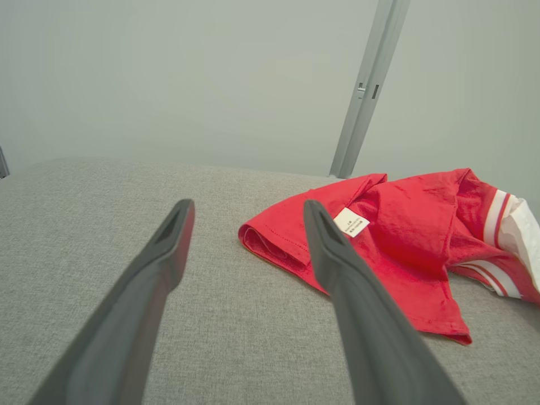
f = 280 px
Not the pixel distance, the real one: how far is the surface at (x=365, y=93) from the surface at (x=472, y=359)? About 648 millimeters
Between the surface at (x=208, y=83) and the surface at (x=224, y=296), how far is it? About 584 millimeters
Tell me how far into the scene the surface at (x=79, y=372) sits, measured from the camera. About 47 millimeters
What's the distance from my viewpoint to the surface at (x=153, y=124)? About 701 millimeters
